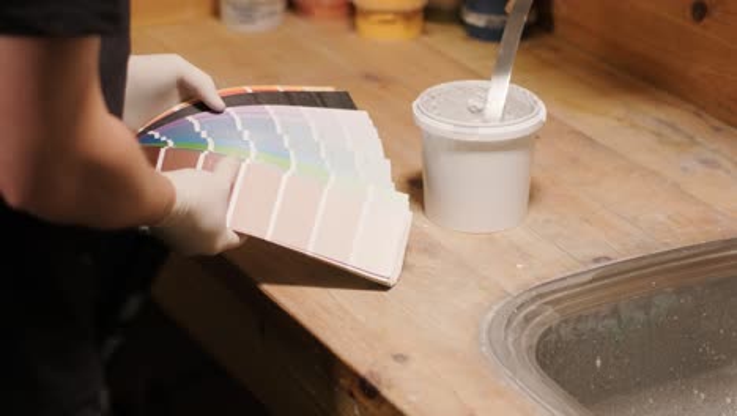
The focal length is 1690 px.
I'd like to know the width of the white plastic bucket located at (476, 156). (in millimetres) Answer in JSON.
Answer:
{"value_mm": 149}
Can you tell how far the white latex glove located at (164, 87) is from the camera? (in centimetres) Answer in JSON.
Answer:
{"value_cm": 173.8}
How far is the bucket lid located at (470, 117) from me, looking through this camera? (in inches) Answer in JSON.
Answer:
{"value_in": 65.4}
